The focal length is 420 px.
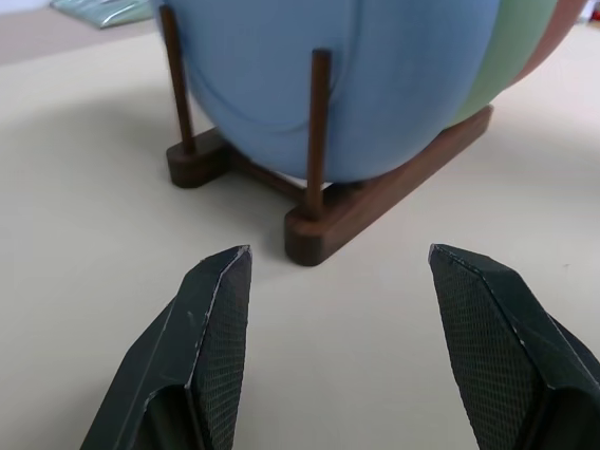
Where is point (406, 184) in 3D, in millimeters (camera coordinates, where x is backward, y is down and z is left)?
(-240, -23, -61)

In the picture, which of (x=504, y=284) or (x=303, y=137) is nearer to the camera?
(x=504, y=284)

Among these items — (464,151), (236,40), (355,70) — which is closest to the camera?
(355,70)

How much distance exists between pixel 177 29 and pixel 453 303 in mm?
184

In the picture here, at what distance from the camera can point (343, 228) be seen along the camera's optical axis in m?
0.200

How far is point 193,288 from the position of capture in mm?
73

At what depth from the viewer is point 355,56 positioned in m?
0.144

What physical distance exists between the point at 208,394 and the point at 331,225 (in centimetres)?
13.5

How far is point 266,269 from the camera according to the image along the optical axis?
196mm

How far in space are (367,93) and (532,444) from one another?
12.2 cm

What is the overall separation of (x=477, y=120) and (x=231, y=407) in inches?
10.90

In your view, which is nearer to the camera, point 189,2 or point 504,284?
point 504,284

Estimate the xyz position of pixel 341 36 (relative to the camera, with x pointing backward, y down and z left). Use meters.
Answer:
(-0.143, -0.066, -0.014)

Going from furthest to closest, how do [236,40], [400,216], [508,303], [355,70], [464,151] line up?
[464,151] > [400,216] > [236,40] > [355,70] > [508,303]

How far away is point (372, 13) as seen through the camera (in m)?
0.133

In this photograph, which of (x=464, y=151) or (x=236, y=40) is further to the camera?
(x=464, y=151)

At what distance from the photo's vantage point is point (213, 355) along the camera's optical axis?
0.221ft

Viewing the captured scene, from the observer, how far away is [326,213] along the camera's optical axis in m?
0.198

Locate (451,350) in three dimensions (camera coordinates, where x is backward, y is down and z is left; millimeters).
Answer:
(-90, 27, -33)

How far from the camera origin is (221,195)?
23.9 centimetres

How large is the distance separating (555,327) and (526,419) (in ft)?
0.048

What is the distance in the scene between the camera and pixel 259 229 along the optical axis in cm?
21.8
